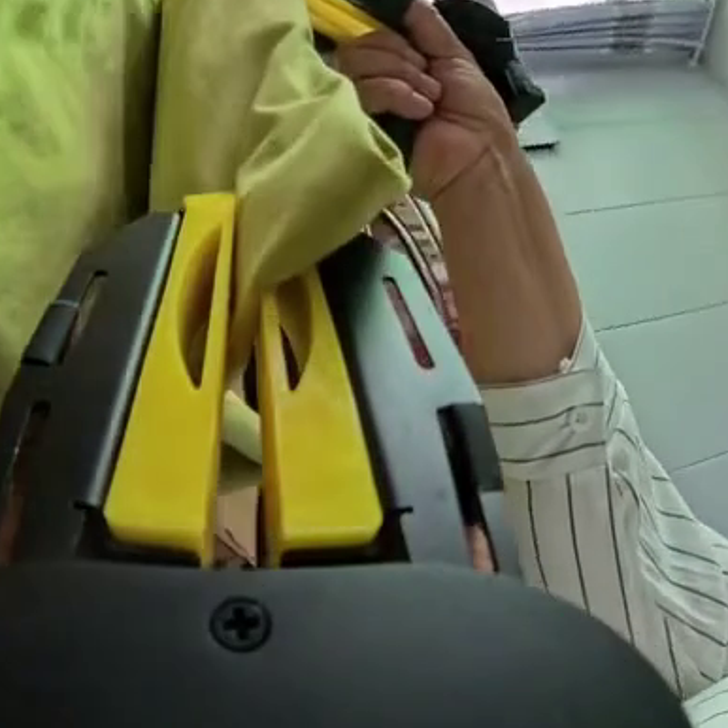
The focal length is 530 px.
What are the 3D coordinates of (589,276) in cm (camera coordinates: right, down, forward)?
(114.4, -38.1, 259.6)

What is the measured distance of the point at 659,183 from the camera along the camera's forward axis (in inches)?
113.80

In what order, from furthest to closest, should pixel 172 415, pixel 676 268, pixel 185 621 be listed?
1. pixel 676 268
2. pixel 172 415
3. pixel 185 621

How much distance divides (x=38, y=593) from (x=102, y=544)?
1.5cm

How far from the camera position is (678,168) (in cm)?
295.9

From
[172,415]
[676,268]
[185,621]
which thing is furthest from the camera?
[676,268]

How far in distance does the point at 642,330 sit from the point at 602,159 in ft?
3.681

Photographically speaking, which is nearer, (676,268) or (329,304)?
(329,304)

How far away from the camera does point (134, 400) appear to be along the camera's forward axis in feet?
0.253

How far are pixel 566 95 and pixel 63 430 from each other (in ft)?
12.389

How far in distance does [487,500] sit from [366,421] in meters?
0.021

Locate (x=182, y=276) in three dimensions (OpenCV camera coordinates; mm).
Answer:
(-34, -16, 94)

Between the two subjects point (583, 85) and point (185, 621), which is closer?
point (185, 621)

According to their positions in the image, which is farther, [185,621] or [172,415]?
[172,415]

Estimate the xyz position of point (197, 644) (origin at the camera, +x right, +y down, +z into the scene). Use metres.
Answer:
(-0.016, 0.031, 0.052)

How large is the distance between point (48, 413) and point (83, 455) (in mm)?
11

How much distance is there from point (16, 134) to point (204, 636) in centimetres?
21.3

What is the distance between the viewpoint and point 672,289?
102.50 inches

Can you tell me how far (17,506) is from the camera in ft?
0.205

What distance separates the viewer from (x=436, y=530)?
0.240ft

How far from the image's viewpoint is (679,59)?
11.304 ft

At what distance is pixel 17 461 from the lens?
0.066 metres

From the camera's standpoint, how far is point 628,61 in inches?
132.86
